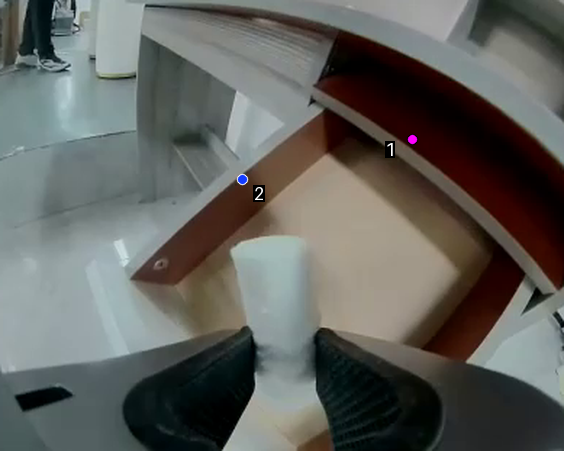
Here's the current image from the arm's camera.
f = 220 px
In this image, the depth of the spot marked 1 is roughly 11.2 centimeters.
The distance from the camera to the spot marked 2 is 14.7 centimeters.
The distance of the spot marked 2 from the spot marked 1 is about 11.1 centimeters.
